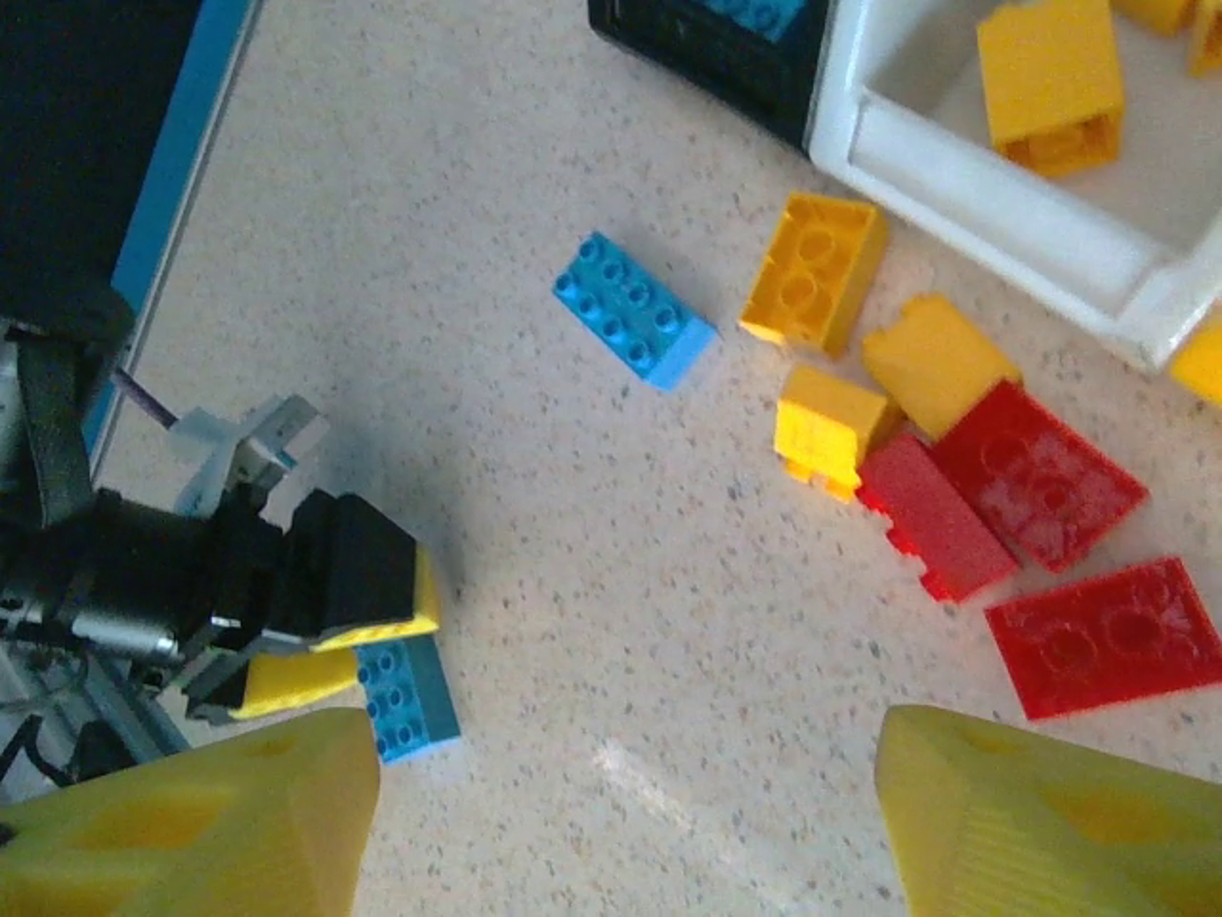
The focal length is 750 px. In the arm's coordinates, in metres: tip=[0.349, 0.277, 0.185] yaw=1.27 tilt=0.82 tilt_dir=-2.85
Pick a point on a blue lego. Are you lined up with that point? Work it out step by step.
Blue lego: pixel (634, 310)
Going straight down, the gripper lands at: (903, 660)
Offset right in the image ≈ -0.083 m
Offset up in the image ≈ 0.128 m
Image right, in the arm's axes = (cos(yaw), sin(yaw)) = (cos(1.27), sin(1.27)) = (0.296, 0.955)
Image up, in the arm's axes = (-sin(yaw), cos(yaw)) = (-0.955, 0.296)
Move = offset right × image right + offset up × image up = -0.083 × (0.296, 0.955) + 0.128 × (-0.955, 0.296) = (-0.147, -0.041) m
Target = tip + move = (0.349, 0.277) + (-0.147, -0.041) = (0.202, 0.236) m
Length of the move = √((-0.147)² + (-0.041)²) = 0.153 m
Lined up (within 0.02 m)? 0.153 ≥ 0.02, so no
